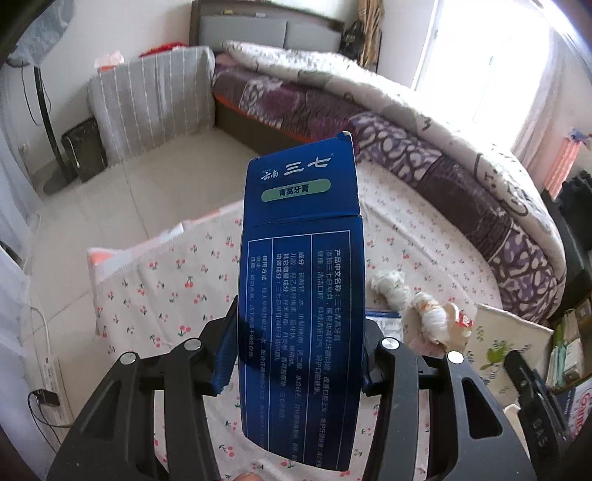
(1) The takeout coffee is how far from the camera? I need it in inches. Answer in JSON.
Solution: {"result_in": null}
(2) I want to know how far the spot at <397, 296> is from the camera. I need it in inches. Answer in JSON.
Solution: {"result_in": 11.1}
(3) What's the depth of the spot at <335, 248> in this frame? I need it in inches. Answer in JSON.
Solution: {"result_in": 3.4}
